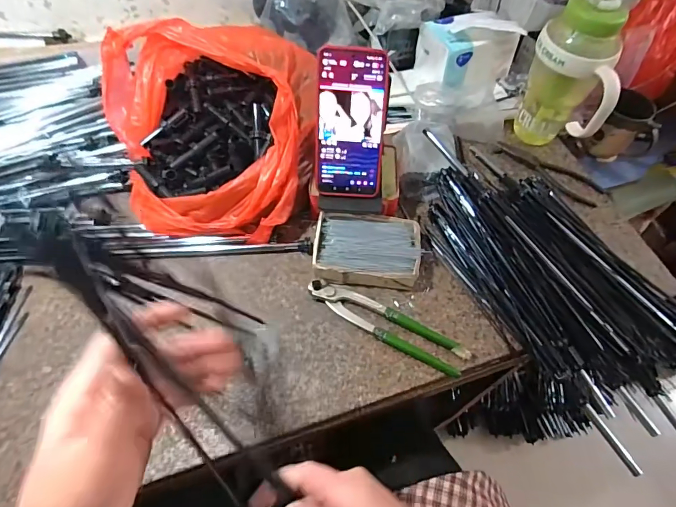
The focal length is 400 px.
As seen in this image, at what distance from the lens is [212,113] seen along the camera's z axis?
1.838 ft

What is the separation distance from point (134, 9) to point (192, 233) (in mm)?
414

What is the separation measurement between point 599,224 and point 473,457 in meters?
0.832

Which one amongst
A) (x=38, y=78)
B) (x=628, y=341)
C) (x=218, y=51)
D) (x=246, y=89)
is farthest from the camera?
(x=38, y=78)

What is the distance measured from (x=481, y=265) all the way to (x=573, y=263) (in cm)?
10.8

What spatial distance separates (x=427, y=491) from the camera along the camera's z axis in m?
0.496

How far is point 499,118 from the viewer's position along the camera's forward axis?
25.15 inches

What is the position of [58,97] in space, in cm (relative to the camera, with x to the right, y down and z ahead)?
(-40.6, -22.8, 62.4)

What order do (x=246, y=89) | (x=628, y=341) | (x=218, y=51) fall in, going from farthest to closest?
(x=246, y=89), (x=218, y=51), (x=628, y=341)

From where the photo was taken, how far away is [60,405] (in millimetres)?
225

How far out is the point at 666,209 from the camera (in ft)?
3.659

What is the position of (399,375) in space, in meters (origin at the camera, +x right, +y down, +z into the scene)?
(0.070, 0.137, 0.446)

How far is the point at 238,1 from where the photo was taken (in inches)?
26.90

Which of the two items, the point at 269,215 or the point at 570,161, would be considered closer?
the point at 269,215

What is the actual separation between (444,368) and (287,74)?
0.407m

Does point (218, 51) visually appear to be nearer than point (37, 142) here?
Yes

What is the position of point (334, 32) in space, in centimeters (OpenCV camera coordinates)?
(-0.3, -34.1, 62.4)

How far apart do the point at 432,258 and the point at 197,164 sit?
1.106 feet

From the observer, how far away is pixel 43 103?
620 millimetres

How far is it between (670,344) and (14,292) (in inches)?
29.80

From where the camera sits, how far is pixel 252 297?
0.489 m

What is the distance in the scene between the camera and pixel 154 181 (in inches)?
19.97

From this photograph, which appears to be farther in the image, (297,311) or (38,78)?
(38,78)
